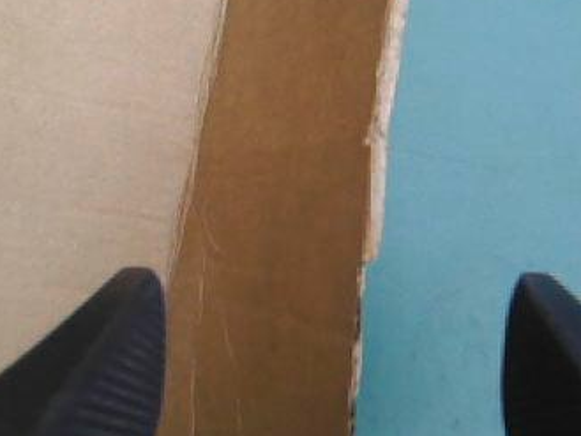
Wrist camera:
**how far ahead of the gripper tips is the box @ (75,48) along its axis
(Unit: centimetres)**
Around 13.9 cm forward.

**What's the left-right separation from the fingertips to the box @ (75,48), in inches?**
Maybe 2.9 in to the left.

